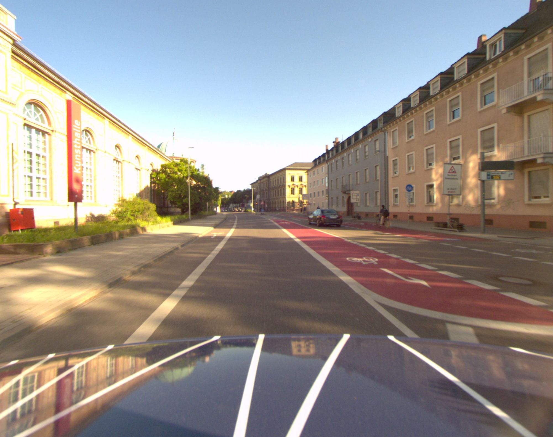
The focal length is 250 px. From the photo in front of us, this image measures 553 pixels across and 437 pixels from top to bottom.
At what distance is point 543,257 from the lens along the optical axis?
8.35 metres

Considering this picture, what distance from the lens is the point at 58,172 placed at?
15.2m

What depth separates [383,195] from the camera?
1274 inches

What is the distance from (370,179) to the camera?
35455 millimetres

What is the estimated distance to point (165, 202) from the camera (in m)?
39.2

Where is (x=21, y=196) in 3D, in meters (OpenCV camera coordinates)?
(-13.61, -1.19, 12.53)

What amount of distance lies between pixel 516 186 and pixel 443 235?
6.70 metres

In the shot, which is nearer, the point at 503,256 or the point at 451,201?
the point at 503,256

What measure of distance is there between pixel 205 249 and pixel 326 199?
154ft

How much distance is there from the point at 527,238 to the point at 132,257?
1814 centimetres

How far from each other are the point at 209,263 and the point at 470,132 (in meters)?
22.0

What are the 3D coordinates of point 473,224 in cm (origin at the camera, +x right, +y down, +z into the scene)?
(1467, 38, 1977)

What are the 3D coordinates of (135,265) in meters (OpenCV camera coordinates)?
(-4.18, 1.37, 7.19)

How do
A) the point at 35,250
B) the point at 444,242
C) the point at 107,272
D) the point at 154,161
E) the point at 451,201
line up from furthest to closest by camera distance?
the point at 154,161
the point at 451,201
the point at 444,242
the point at 35,250
the point at 107,272

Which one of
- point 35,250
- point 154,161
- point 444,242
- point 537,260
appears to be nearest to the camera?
point 35,250

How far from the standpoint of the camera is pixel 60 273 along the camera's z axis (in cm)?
612

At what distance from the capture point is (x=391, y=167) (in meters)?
30.3

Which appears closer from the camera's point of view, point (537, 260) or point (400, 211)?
point (537, 260)

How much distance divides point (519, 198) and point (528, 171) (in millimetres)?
1687

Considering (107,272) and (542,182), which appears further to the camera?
(542,182)

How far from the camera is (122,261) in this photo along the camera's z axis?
7.68 meters

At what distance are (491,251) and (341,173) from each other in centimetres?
3807

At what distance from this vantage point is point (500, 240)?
1274 cm
